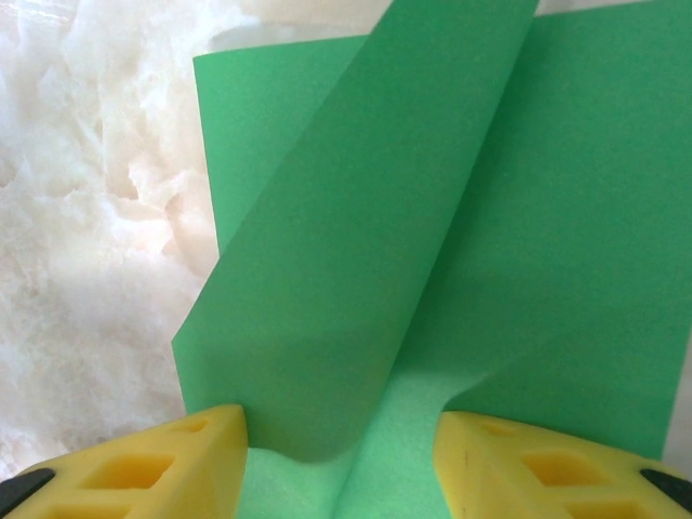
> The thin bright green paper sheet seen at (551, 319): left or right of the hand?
right
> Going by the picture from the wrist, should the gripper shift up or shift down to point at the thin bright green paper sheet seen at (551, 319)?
up
